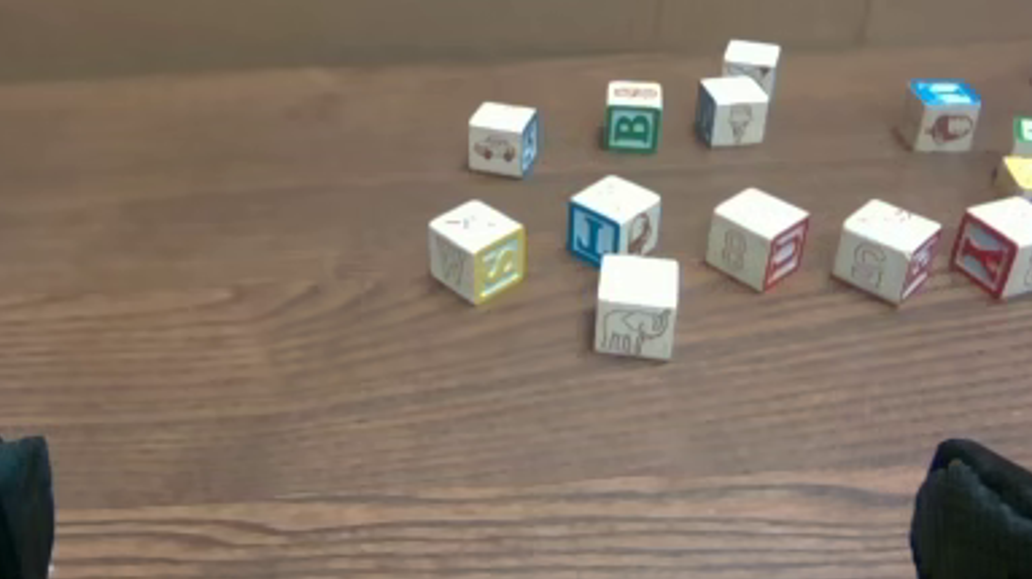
If a crop box centered on the lettered cube at (887,246) were slid until it was centered on the numbered cube at (475,232), would it slide right or left?
left

To approach the numbered cube at (475,232) from the side facing the lettered cube at (887,246), do I come in from the right or left, in the camera view?
right

